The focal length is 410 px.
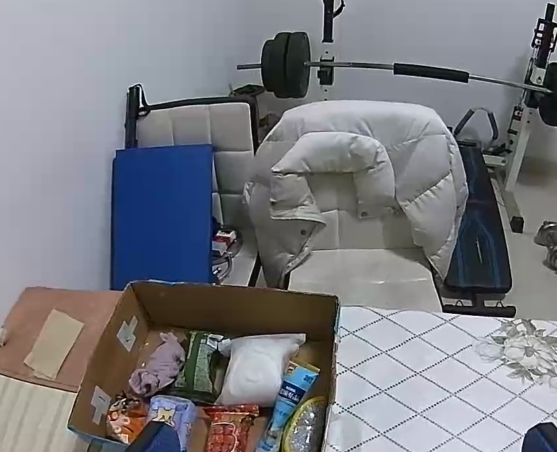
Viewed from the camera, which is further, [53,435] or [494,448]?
[53,435]

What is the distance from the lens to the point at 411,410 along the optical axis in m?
0.514

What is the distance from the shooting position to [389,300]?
1.044m

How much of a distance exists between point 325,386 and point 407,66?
1.587 meters

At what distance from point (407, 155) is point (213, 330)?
65.5cm

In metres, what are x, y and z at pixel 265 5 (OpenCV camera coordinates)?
(-0.110, -1.132, 1.901)

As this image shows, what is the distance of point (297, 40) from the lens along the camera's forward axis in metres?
1.715

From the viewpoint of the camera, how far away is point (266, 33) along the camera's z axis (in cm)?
199.4

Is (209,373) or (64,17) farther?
(64,17)

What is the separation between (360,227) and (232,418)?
2.487 ft

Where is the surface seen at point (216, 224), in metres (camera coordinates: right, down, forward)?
(-0.196, -0.009, 1.304)

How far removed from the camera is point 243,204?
4.117ft

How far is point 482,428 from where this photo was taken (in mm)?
473

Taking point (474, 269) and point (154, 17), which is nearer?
point (154, 17)

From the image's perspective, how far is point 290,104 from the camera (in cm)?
203.0

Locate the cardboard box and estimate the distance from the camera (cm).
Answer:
(245,303), 59.3 cm

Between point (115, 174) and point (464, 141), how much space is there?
1747mm

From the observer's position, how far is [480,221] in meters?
1.637

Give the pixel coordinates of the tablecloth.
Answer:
(459, 388)
